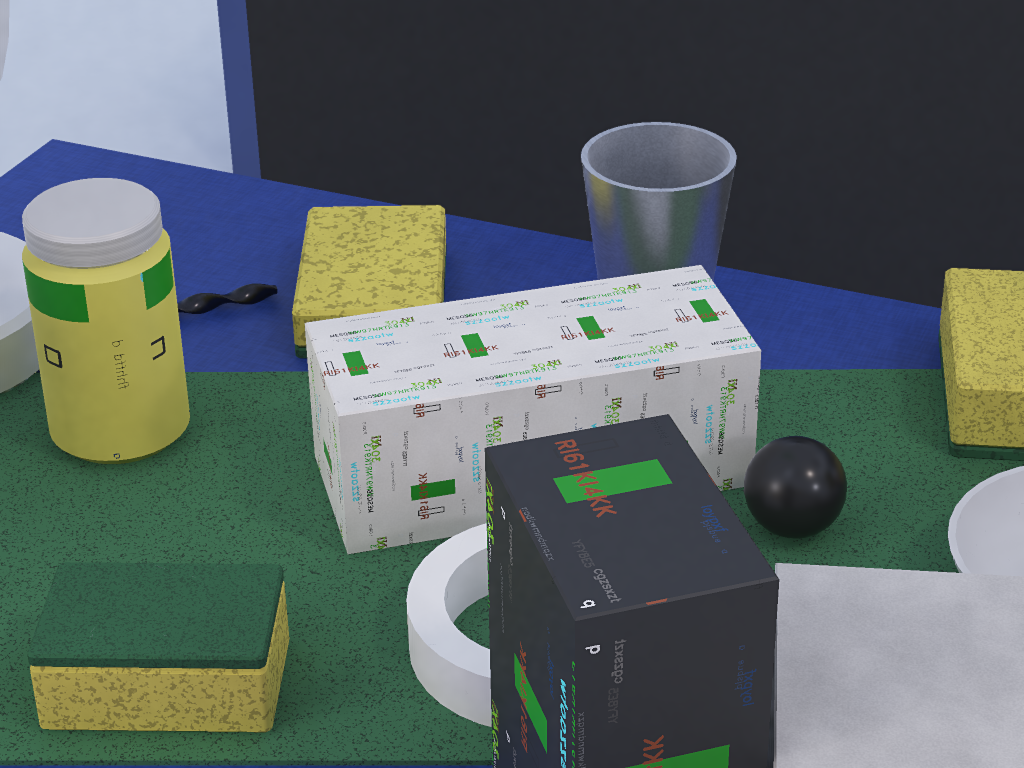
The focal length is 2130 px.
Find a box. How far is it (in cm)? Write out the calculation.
Position in the image: (515, 383)
Endpoints: (314, 440), (759, 375)
Span in pixels = √((759 - 314)² + (440 - 375)²) = 450 px
Physical span ≈ 19.3 cm
Distance from the camera = focal length · physical span / span in pixels = 2130 · 19.3 / 450 = 91.4 cm
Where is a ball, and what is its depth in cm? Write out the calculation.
Position in the image: (795, 487)
Endpoints: (744, 487), (846, 487)
Span in pixels = 846 - 744 = 102 px
Physical span ≈ 4.2 cm
Distance from the camera = focal length · physical span / span in pixels = 2130 · 4.2 / 102 = 87.7 cm
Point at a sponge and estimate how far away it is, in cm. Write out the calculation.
Position in the image: (368, 263)
Endpoints: (297, 282), (444, 280)
Span in pixels = √((444 - 297)² + (282 - 280)²) = 147 px
Physical span ≈ 7.1 cm
Distance from the camera = focal length · physical span / span in pixels = 2130 · 7.1 / 147 = 102.9 cm
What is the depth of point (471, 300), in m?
0.92
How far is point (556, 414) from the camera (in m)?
0.88
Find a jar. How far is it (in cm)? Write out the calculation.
Position in the image: (105, 320)
Endpoints: (87, 179), (122, 463)
Span in pixels = √((122 - 87)² + (463 - 179)²) = 286 px
Physical span ≈ 12.5 cm
Distance from the camera = focal length · physical span / span in pixels = 2130 · 12.5 / 286 = 93.1 cm
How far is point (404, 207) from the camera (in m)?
1.10
